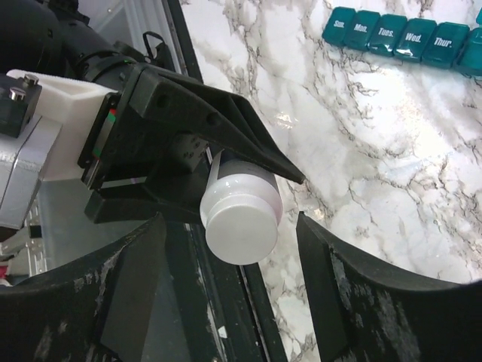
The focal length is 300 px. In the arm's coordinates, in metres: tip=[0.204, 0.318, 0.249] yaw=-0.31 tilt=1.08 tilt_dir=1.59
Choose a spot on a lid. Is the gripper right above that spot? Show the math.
Lid: pixel (242, 228)
Where the gripper would land: (234, 221)
Error right in the image ≈ 0.002 m
Error up in the image ≈ -0.004 m
Image right, in the arm's axes = (cos(yaw), sin(yaw)) = (cos(-0.31), sin(-0.31)) = (0.952, -0.305)
Image up, in the arm's axes = (-sin(yaw), cos(yaw)) = (0.305, 0.952)
Move = error right × image right + error up × image up = 0.002 × (0.952, -0.305) + (-0.004) × (0.305, 0.952) = (0.001, -0.004) m
Goal = tip + move = (0.204, 0.318) + (0.001, -0.004) = (0.205, 0.314) m
Distance to move = √(0.001² + (-0.004)²) = 0.004 m
Lined up (within 0.02 m)? 0.004 < 0.02, so yes
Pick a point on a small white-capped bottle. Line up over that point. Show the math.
Small white-capped bottle: pixel (242, 205)
Where the gripper would land: (234, 221)
Error right in the image ≈ 0.005 m
Error up in the image ≈ 0.008 m
Image right, in the arm's axes = (cos(yaw), sin(yaw)) = (cos(-0.31), sin(-0.31)) = (0.952, -0.305)
Image up, in the arm's axes = (-sin(yaw), cos(yaw)) = (0.305, 0.952)
Move = error right × image right + error up × image up = 0.005 × (0.952, -0.305) + 0.008 × (0.305, 0.952) = (0.007, 0.006) m
Goal = tip + move = (0.204, 0.318) + (0.007, 0.006) = (0.211, 0.324) m
Distance to move = √(0.007² + 0.006²) = 0.009 m
Already lined up (within 0.02 m)? 0.009 < 0.02, so yes
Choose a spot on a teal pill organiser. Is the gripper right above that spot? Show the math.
Teal pill organiser: pixel (385, 35)
Where the gripper would land: (234, 221)
Error right in the image ≈ 0.065 m
Error up in the image ≈ 0.196 m
Image right, in the arm's axes = (cos(yaw), sin(yaw)) = (cos(-0.31), sin(-0.31)) = (0.952, -0.305)
Image up, in the arm's axes = (-sin(yaw), cos(yaw)) = (0.305, 0.952)
Move = error right × image right + error up × image up = 0.065 × (0.952, -0.305) + 0.196 × (0.305, 0.952) = (0.122, 0.167) m
Goal = tip + move = (0.204, 0.318) + (0.122, 0.167) = (0.326, 0.485) m
Distance to move = √(0.122² + 0.167²) = 0.207 m
Lined up (within 0.02 m)? 0.207 ≥ 0.02, so no
